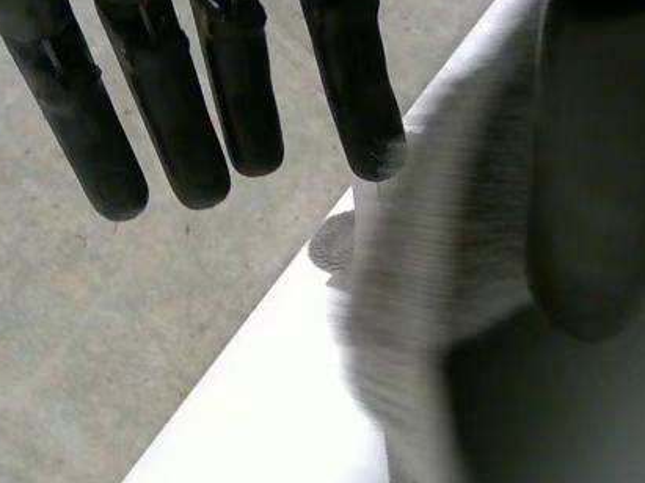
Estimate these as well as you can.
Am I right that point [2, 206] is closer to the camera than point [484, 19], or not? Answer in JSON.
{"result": true}
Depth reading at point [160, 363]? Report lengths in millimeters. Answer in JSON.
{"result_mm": 580}
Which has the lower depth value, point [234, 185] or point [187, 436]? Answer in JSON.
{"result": "point [187, 436]"}
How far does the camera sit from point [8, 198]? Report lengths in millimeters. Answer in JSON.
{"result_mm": 545}
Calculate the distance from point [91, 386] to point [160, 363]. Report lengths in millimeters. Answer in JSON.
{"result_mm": 65}
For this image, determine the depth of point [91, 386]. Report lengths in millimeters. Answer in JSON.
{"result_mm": 561}
